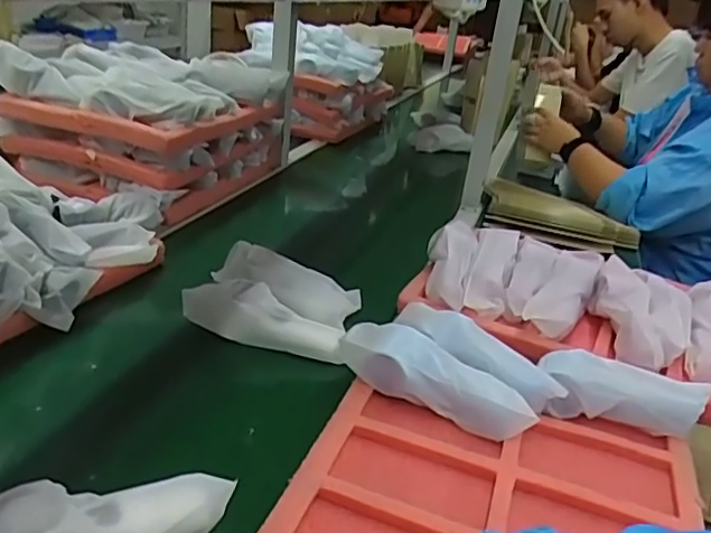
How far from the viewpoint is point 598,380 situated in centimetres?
64.0

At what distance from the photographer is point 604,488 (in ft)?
2.043

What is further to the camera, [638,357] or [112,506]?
[638,357]

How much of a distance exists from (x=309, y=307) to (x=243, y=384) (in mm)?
127

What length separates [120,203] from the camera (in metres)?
0.942

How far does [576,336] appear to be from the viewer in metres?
0.848

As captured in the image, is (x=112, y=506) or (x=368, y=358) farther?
(x=368, y=358)

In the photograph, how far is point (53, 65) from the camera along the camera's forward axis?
1.067m

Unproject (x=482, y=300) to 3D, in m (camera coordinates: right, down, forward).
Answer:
(0.164, 0.044, 0.822)

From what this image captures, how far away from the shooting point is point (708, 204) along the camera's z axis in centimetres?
126.2

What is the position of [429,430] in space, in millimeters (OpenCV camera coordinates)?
(72, 159, 614)

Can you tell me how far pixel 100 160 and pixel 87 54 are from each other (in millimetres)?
264

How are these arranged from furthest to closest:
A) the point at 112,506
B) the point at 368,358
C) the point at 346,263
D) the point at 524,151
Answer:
the point at 346,263, the point at 524,151, the point at 368,358, the point at 112,506

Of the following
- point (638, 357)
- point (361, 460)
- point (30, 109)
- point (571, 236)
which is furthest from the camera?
point (571, 236)

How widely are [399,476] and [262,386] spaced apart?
0.776 ft

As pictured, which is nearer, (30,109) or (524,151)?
(30,109)

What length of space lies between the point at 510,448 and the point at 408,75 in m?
2.126

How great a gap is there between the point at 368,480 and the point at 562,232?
34.09 inches

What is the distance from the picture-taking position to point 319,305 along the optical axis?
81.2 centimetres

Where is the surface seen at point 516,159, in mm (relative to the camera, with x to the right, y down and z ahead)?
(417, -277, 1641)

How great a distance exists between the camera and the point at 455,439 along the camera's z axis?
60.9 centimetres

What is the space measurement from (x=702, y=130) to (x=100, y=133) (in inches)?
45.65

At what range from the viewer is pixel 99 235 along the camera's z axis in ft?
2.686
